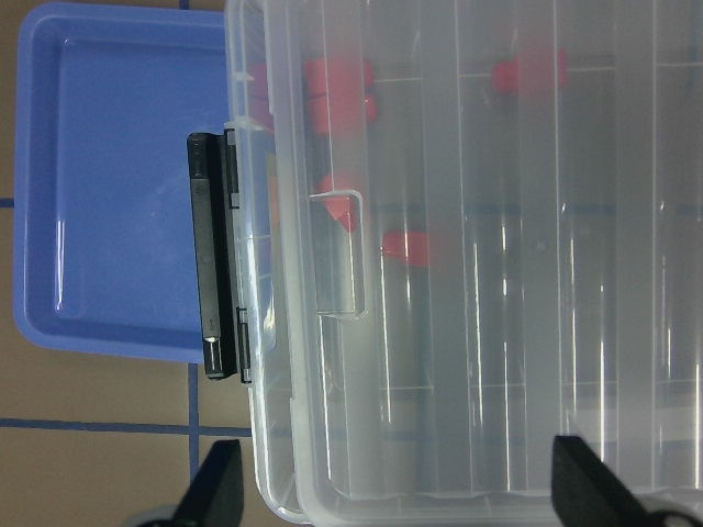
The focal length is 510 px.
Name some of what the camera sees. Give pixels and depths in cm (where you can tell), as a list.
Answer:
- blocks [409,247]
- handle [214,253]: 35.4 cm

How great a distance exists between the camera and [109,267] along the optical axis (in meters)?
0.52

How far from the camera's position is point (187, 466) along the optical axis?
538mm

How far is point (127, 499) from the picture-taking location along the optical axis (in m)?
0.55

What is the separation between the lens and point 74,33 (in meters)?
0.49

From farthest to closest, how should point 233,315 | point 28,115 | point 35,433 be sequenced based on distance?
1. point 35,433
2. point 28,115
3. point 233,315

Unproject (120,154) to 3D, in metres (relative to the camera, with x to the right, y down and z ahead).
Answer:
(-0.233, -0.111, 0.506)

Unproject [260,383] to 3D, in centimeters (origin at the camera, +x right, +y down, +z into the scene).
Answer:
(-6.3, 8.0, 34.3)

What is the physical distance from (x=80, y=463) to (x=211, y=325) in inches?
12.42

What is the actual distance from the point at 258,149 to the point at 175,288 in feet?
0.76

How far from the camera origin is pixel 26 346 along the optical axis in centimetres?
53.1

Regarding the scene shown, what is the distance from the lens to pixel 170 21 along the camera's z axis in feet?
1.53

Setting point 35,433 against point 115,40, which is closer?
point 115,40

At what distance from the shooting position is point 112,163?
0.51 m

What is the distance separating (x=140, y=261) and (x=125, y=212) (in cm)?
5.1

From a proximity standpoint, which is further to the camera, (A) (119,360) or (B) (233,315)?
(A) (119,360)

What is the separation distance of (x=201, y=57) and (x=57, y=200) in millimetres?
204

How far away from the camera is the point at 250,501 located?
0.53 meters
